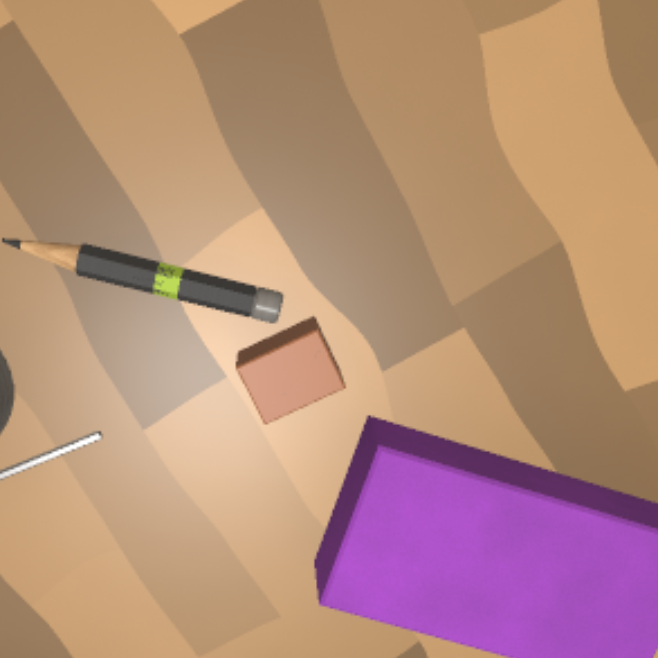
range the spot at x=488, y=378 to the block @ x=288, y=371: 0.075 m
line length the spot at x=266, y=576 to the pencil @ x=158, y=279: 0.119 m
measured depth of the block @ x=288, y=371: 0.270 m
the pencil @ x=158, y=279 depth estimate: 0.273 m
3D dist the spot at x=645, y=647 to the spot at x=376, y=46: 0.220 m
